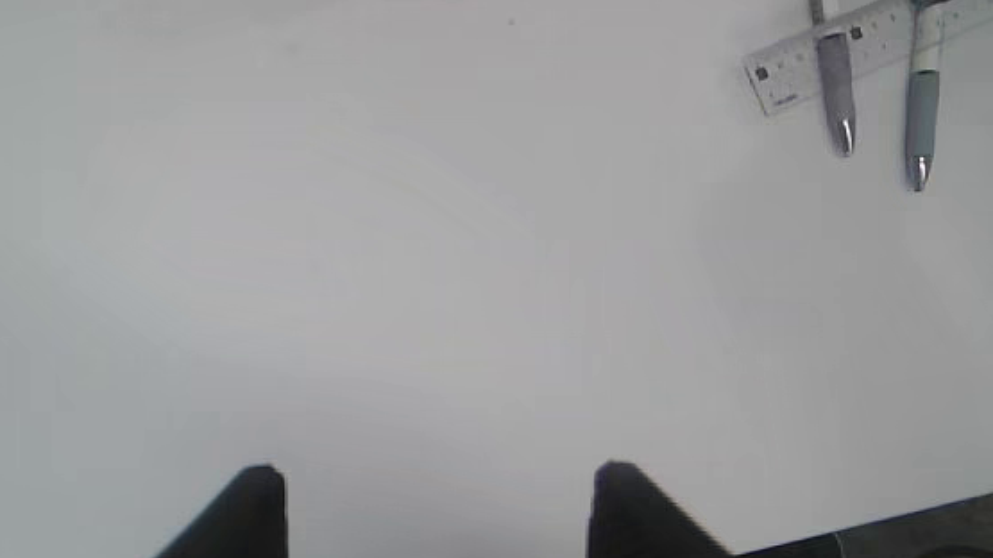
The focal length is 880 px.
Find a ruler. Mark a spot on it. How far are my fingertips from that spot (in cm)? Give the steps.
Where the fingertips would meet: at (437, 528), depth ≈ 12.0 cm
Ruler: at (879, 29), depth ≈ 41.6 cm
Forward = object depth − fingertip depth = 41.6 − 12.0 = 29.6 cm
Right of the fingertips ≈ 21.2 cm
Down from the fingertips ≈ -15.7 cm
Straight-line distance = √(forward² + right² + down²) = √(29.6² + 21.2² + (-15.7)²) = 39.6 cm
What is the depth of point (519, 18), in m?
0.402
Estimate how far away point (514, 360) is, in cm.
39.1
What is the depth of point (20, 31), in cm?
38.1
